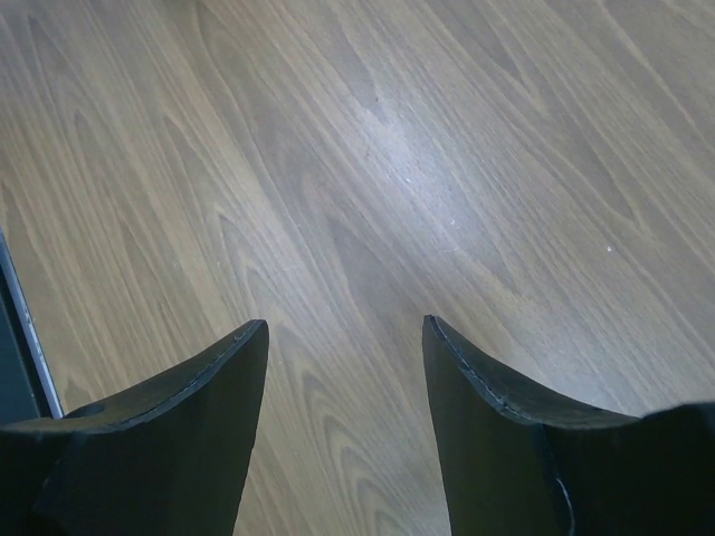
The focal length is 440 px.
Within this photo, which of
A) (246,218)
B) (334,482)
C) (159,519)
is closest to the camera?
(159,519)

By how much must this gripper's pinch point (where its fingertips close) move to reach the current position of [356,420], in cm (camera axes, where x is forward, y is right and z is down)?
(11.6, 0.4, 7.0)

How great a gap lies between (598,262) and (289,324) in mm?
185

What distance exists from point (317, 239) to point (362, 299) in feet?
0.164

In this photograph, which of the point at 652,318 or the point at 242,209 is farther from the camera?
the point at 242,209

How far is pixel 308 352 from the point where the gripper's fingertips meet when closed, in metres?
0.136

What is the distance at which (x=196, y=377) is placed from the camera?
9.3cm

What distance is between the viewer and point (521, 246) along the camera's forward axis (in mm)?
251

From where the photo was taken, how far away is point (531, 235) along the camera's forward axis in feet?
0.821

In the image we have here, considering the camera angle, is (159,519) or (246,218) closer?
(159,519)

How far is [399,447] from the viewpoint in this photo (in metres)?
0.256

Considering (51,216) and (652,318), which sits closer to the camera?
(652,318)

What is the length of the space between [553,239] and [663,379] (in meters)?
0.090

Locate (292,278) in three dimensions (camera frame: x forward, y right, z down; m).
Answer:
(0.289, -0.044, 0.005)

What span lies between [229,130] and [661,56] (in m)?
0.273

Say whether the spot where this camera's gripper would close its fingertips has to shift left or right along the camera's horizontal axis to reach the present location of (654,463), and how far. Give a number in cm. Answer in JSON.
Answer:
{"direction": "right", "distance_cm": 3.1}

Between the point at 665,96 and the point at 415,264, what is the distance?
165mm

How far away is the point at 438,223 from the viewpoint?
266 millimetres

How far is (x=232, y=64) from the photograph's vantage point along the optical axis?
325 mm

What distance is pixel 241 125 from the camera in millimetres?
316

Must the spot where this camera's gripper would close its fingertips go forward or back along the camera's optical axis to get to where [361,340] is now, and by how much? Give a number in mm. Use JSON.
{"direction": "forward", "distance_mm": 121}

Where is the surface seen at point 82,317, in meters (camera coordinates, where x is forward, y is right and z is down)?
(0.334, -0.212, 0.036)

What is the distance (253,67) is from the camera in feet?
1.048

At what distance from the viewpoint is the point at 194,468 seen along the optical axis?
3.32 inches

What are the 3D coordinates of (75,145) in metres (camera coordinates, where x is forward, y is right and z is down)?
(0.359, -0.234, -0.103)

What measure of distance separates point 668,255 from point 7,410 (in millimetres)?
464

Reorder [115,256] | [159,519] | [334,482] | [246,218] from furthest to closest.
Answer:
[115,256] > [246,218] > [334,482] > [159,519]
